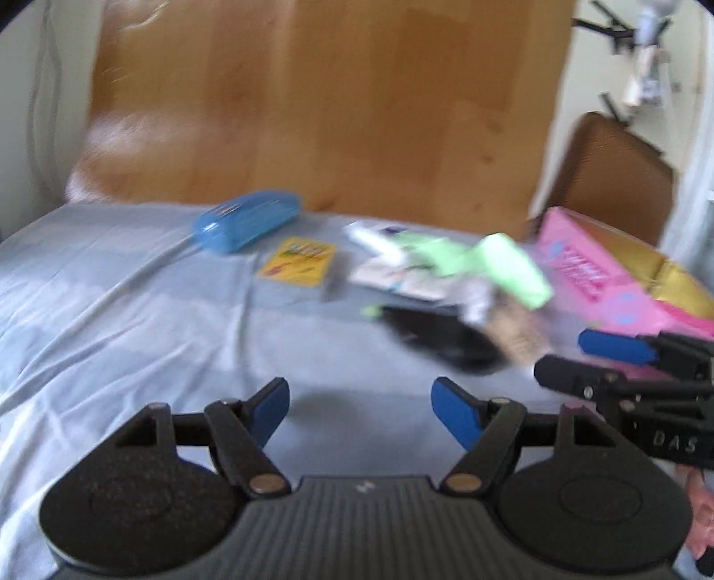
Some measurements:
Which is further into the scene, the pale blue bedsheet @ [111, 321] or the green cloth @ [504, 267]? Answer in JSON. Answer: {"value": "green cloth"}
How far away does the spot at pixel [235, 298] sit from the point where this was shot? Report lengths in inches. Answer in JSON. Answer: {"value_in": 8.8}
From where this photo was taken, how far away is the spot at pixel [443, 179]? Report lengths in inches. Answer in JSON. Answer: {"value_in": 18.1}
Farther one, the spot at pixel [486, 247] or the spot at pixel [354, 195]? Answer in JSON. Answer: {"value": "spot at pixel [354, 195]"}
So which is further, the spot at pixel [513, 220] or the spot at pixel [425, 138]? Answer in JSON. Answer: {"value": "spot at pixel [513, 220]"}
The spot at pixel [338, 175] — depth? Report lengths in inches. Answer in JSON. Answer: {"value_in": 17.3}
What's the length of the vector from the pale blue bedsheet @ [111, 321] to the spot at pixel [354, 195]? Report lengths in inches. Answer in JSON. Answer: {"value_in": 14.2}
